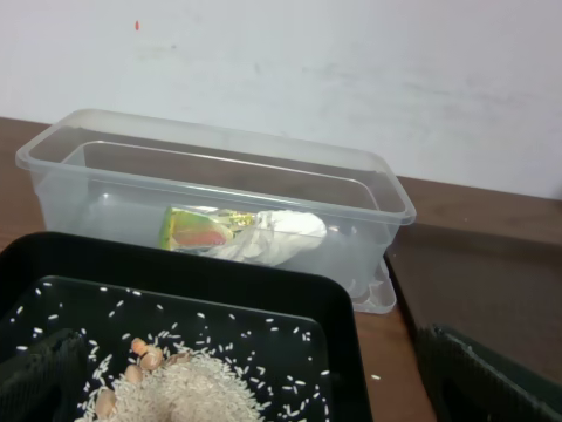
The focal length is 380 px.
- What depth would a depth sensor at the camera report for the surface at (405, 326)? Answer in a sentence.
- The surface at (405, 326) sits about 13.6 in away.
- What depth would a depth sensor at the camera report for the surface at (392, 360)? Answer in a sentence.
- The surface at (392, 360) sits about 12.2 in away.
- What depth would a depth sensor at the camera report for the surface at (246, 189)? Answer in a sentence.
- The surface at (246, 189) sits about 16.6 in away.
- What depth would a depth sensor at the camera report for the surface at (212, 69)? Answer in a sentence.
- The surface at (212, 69) sits about 21.7 in away.
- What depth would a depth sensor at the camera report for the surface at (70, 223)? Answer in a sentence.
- The surface at (70, 223) sits about 12.1 in away.
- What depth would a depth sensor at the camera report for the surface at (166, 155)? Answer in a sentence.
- The surface at (166, 155) sits about 15.8 in away.
